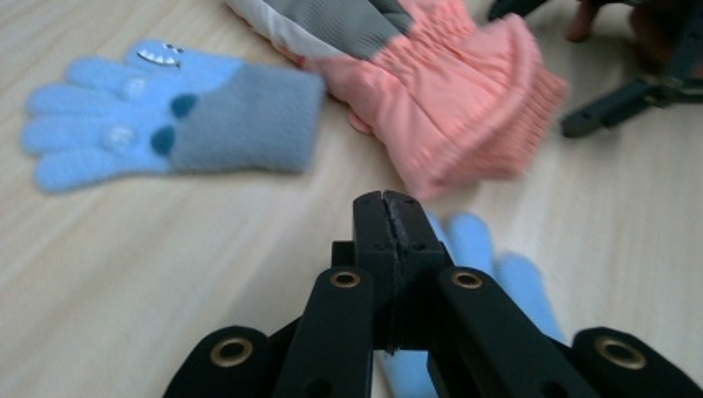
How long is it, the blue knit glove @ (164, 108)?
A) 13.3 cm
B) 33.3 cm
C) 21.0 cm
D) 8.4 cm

A) 13.3 cm

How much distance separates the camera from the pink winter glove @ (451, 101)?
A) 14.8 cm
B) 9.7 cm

A) 14.8 cm

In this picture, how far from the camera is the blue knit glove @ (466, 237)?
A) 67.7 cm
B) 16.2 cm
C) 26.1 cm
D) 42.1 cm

B) 16.2 cm

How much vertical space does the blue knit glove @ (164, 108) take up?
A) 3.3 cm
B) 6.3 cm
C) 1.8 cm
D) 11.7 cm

C) 1.8 cm

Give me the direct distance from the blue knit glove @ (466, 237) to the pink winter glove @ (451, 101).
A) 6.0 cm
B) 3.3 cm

A) 6.0 cm

